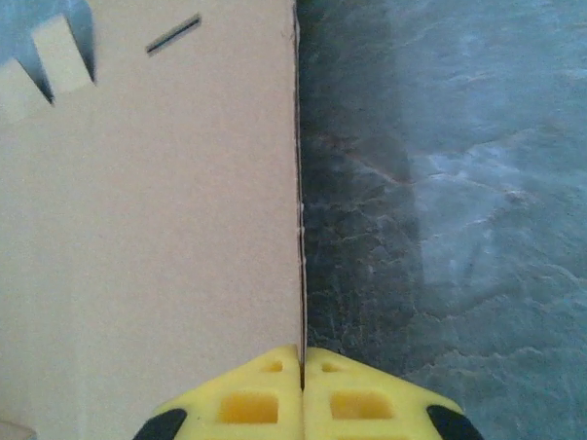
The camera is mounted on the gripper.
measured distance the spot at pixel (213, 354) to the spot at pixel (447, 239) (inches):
4.1
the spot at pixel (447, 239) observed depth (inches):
4.8
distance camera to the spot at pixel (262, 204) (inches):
5.9
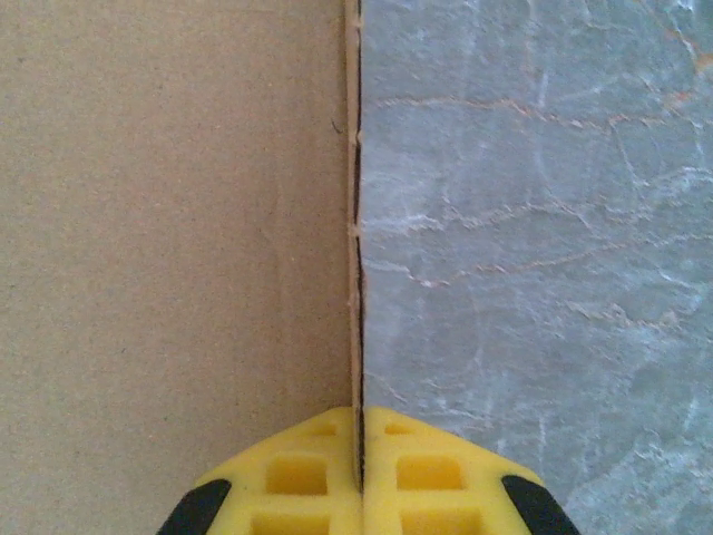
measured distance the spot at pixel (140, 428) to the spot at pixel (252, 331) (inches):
1.4
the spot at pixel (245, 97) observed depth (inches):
4.1
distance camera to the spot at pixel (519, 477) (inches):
2.5
